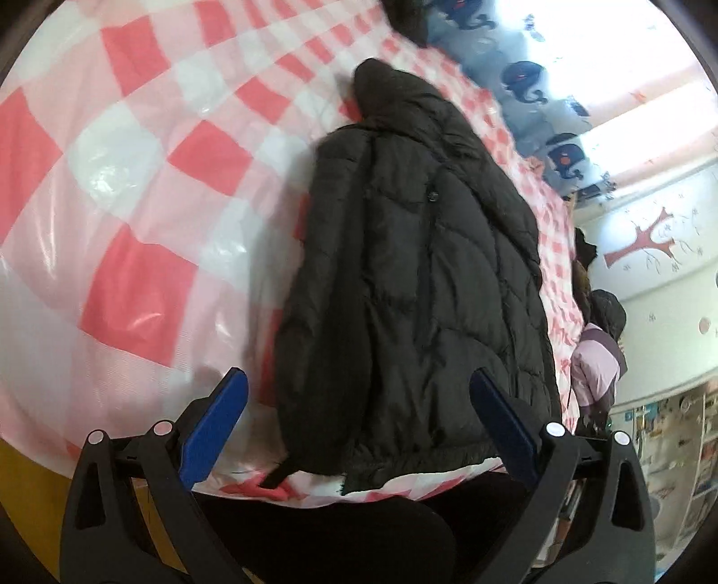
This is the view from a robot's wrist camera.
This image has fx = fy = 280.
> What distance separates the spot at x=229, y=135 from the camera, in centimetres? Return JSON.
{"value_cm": 16.1}
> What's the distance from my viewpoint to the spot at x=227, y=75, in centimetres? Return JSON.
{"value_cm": 16.2}
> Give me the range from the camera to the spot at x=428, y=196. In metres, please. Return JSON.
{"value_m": 0.247}
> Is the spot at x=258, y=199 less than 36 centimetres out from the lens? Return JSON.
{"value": true}
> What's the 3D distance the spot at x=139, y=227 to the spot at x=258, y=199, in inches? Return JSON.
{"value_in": 3.3}
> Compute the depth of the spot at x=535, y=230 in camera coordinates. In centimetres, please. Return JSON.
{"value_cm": 44.8}
